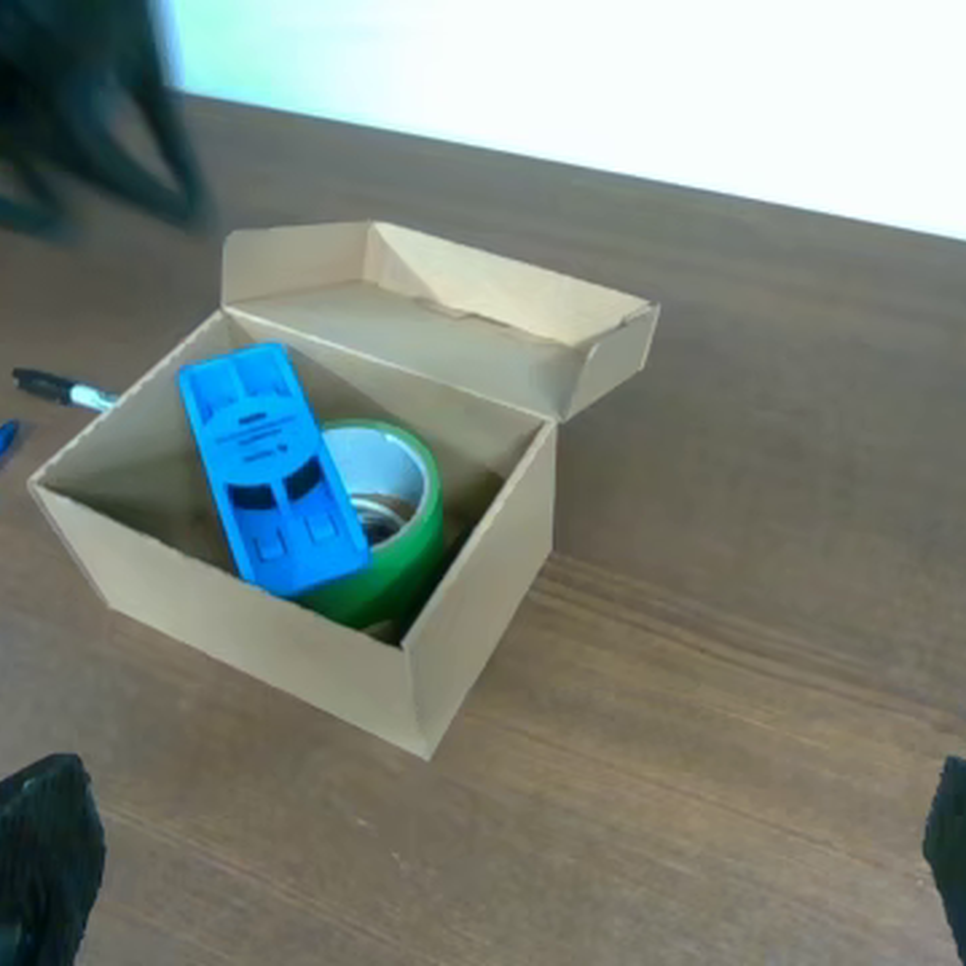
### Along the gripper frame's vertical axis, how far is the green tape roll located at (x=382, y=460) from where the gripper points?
down 98 mm

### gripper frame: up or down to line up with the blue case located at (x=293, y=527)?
down

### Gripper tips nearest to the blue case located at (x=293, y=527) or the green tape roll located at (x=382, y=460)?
the blue case

